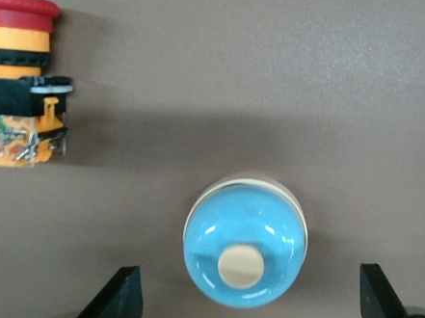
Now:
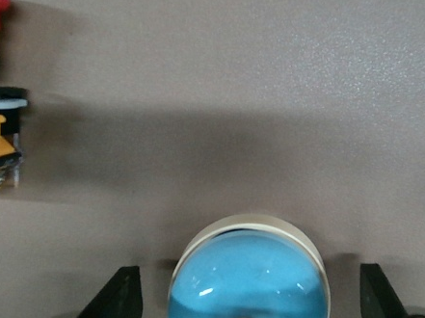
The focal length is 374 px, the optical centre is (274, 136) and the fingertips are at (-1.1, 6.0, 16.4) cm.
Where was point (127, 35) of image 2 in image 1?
[149, 35]
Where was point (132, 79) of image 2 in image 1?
[153, 69]
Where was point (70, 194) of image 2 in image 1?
[105, 160]
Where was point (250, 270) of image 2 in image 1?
[246, 208]
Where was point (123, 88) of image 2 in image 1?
[146, 76]
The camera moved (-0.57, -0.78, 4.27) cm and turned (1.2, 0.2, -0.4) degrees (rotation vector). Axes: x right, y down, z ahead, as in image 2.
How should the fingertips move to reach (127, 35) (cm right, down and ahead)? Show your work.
In image 1: (149, 35)
Lens distortion: small
Corrected for the turn = (149, 35) rotated by (-1.2, -0.2, 0.4) degrees = (149, 42)
Disparity in x = 149 - 127 = 22 px
Pixels from centre = 149 - 274 = -125 px
Depth = (focal length · move right - pixels from centre · move ahead) / disparity = (374 · (-0.57) - (-125) · 4.27) / 22 = (-213.18 - (-533.75)) / 22 = 320.57 / 22 = 14.6 cm
Right of the camera = (x - centre x) · depth / focal length = (127 - 274) · 14.6 / 374 = -5.7 cm
Down from the camera = (y - centre y) · depth / focal length = (35 - 136) · 14.6 / 374 = -3.9 cm
Offset = (right, down, depth) - fingertips = (-5.7, -3.9, 14.6) - (-1.1, 6.0, 16.4) = (-4.6, -9.9, -1.8) cm
Is that point where the fingertips would close? no
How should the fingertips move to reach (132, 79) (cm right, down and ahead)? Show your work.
In image 1: (153, 69)
Lens distortion: small
Corrected for the turn = (153, 69) rotated by (-1.2, -0.2, 0.4) degrees = (152, 76)
Disparity in x = 152 - 132 = 20 px
Pixels from centre = 152 - 274 = -122 px
Depth = (focal length · move right - pixels from centre · move ahead) / disparity = (374 · (-0.57) - (-122) · 4.27) / 20 = (-213.18 - (-520.94)) / 20 = 307.76 / 20 = 15.4 cm
Right of the camera = (x - centre x) · depth / focal length = (132 - 274) · 15.4 / 374 = -5.8 cm
Down from the camera = (y - centre y) · depth / focal length = (79 - 136) · 15.4 / 374 = -2.3 cm
Offset = (right, down, depth) - fingertips = (-5.8, -2.3, 15.4) - (-1.1, 6.0, 16.4) = (-4.7, -8.3, -1.0) cm
Is that point where the fingertips would close? no
